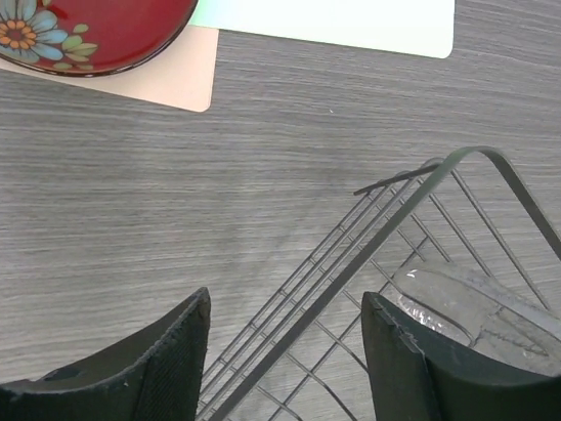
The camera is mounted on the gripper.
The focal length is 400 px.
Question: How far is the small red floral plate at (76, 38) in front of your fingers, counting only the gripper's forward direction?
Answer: 16.3 cm

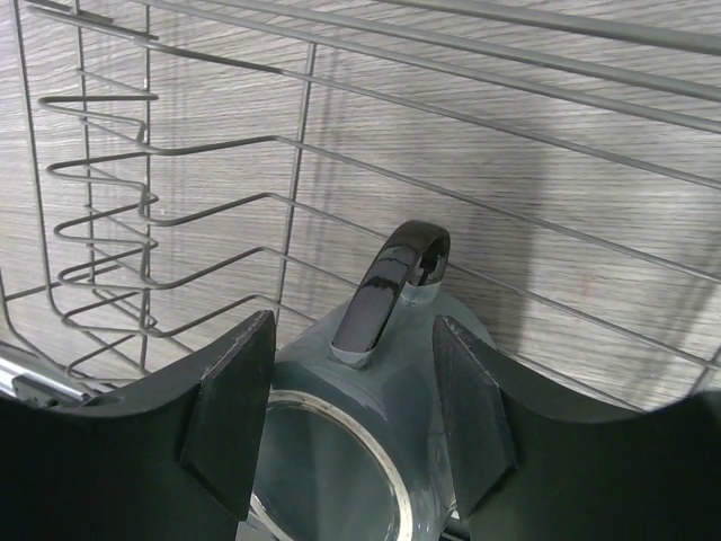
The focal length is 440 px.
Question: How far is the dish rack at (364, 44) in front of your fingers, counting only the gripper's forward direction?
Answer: 13.0 cm

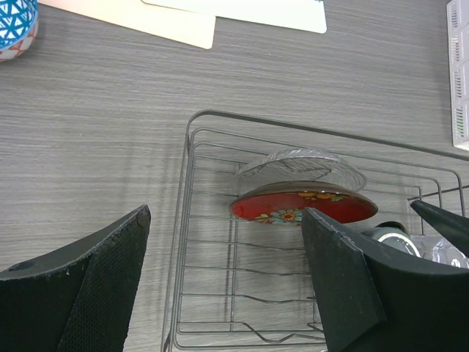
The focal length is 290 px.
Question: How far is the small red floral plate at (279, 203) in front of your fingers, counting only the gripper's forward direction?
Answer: 8.5 cm

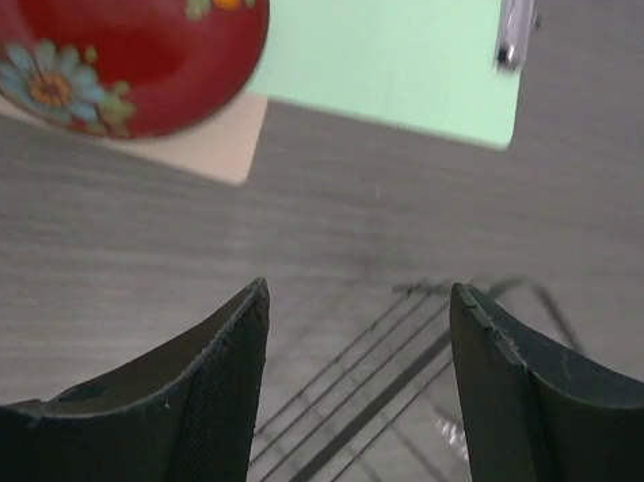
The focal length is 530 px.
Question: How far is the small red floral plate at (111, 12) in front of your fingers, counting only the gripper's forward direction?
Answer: 18.7 cm

